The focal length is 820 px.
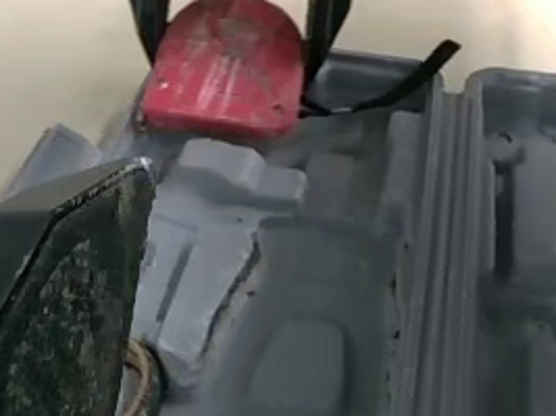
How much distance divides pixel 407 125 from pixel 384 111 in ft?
0.054

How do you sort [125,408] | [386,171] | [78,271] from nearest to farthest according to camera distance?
[78,271], [125,408], [386,171]

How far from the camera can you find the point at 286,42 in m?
0.320

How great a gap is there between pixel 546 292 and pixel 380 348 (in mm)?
57

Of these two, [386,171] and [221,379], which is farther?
[386,171]

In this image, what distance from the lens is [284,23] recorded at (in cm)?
32.3

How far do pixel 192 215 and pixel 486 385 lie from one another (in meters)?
0.112

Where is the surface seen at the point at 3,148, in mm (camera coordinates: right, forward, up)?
(-104, 325, 24)

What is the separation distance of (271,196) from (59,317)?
213 mm

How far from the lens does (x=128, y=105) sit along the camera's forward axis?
329mm

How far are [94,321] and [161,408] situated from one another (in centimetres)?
15.8

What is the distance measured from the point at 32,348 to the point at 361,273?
199mm

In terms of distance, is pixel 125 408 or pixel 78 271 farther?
pixel 125 408

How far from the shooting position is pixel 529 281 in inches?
10.18

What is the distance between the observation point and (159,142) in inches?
12.24

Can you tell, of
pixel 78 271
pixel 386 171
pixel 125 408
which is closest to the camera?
pixel 78 271

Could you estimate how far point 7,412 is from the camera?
0.067 m

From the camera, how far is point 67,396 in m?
0.078

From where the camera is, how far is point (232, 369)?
244 mm

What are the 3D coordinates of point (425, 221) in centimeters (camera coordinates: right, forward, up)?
(4.9, 27.0, -0.4)

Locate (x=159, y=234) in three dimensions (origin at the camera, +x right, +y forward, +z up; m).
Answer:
(-0.038, 0.281, -0.008)

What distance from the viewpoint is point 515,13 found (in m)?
0.390

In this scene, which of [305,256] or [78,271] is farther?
[305,256]
